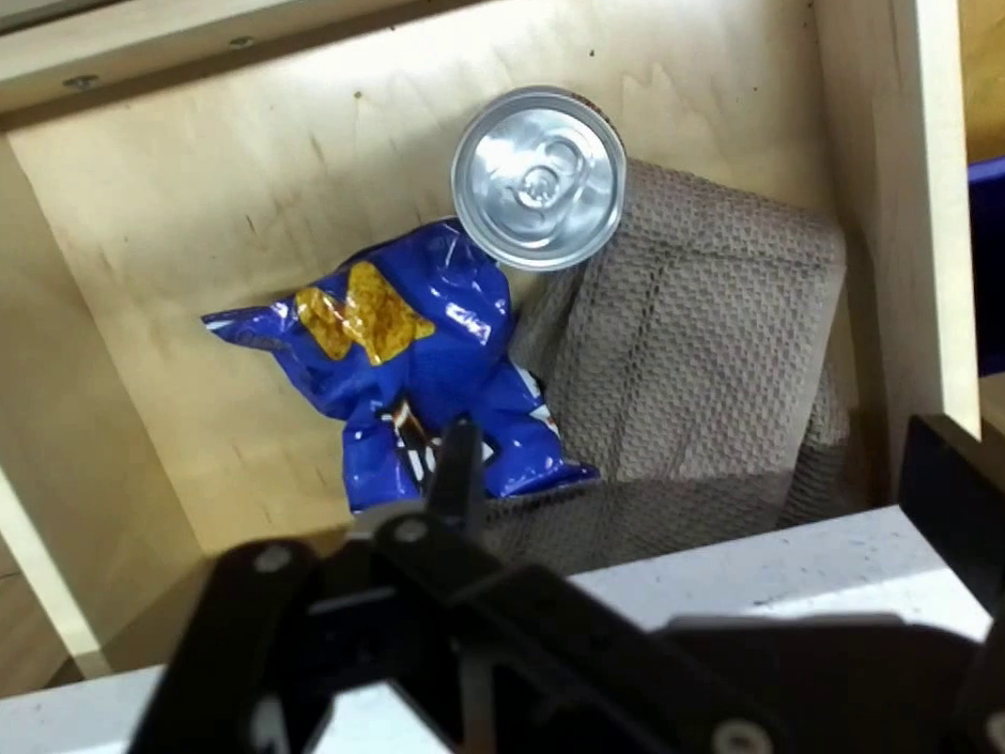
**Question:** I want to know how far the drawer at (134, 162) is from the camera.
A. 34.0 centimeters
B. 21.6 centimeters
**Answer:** A

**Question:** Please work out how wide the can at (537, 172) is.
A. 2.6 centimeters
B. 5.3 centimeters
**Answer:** B

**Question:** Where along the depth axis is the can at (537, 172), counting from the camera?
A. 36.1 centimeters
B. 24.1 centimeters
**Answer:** B

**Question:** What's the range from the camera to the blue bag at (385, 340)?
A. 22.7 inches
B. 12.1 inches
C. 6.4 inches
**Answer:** B

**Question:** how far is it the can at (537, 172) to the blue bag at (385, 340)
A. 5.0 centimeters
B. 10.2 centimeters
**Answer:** B

